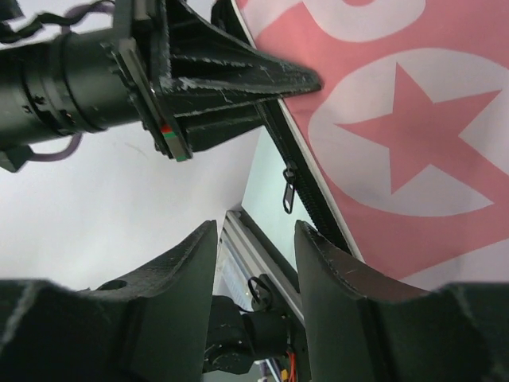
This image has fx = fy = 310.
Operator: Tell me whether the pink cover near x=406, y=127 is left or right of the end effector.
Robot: right
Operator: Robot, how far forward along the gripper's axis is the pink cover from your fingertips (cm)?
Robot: 3.9
